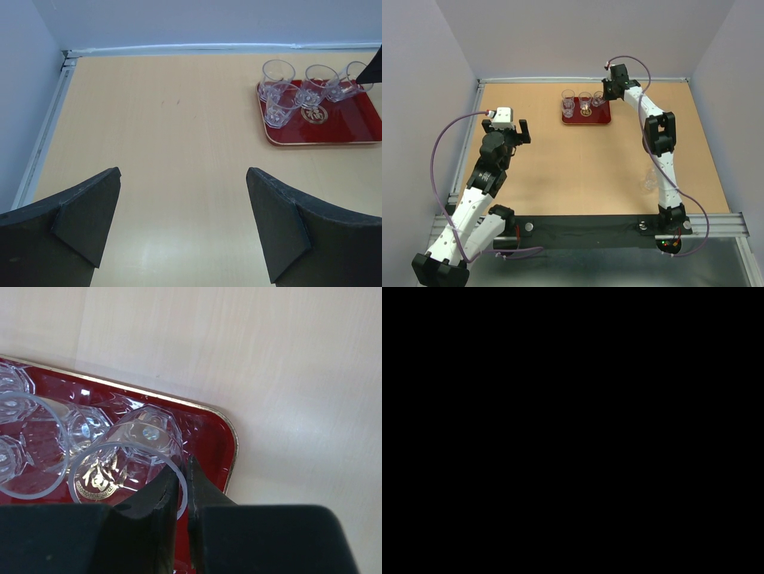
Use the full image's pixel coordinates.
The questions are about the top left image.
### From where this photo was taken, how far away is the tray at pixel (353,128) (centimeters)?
Roughly 46.6 cm.

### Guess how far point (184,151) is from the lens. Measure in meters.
Roughly 0.443 m.

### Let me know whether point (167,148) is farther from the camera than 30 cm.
yes

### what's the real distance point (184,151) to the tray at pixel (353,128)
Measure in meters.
0.344 m

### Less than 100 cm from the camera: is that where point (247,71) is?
yes

